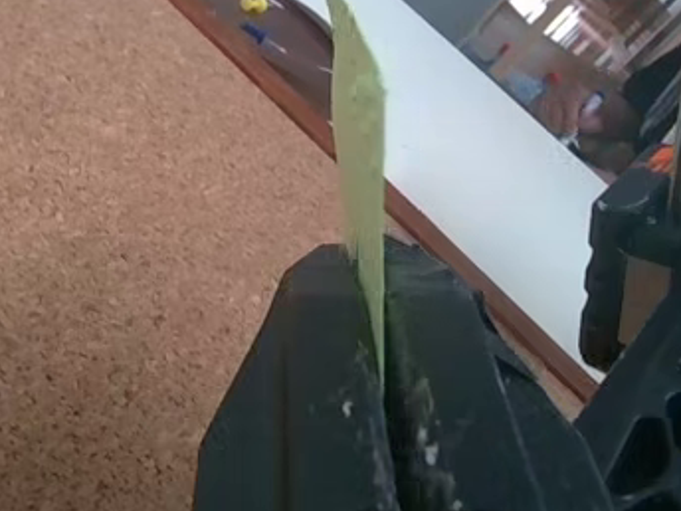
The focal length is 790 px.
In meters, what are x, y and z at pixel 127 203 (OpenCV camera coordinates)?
(-0.055, -0.014, 0.199)

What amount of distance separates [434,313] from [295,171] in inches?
7.89

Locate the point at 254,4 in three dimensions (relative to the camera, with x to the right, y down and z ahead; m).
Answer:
(-0.041, -0.120, 0.363)

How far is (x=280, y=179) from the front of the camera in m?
0.26

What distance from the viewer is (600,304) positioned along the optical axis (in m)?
0.14

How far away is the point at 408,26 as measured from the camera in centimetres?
63.3

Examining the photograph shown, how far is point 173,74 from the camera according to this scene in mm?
264

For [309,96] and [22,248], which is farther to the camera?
[309,96]

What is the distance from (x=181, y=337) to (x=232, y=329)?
0.02m

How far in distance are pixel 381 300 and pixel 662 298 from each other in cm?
6.8

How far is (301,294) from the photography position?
0.253 feet

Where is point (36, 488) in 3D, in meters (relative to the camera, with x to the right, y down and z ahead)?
(-0.051, 0.039, 0.131)

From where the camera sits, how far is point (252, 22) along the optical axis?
0.34 meters

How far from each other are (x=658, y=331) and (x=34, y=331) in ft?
0.37

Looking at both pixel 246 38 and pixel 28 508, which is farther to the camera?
pixel 246 38

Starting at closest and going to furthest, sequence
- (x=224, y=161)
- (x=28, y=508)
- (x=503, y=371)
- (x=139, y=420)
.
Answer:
(x=503, y=371), (x=28, y=508), (x=139, y=420), (x=224, y=161)

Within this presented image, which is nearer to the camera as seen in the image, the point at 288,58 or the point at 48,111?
the point at 48,111

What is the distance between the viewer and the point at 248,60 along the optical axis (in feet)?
1.00

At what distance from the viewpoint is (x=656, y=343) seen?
109 millimetres

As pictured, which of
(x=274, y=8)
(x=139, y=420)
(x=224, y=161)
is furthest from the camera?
(x=274, y=8)

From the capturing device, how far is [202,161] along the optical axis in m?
0.24

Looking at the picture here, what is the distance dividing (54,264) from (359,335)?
11.6cm
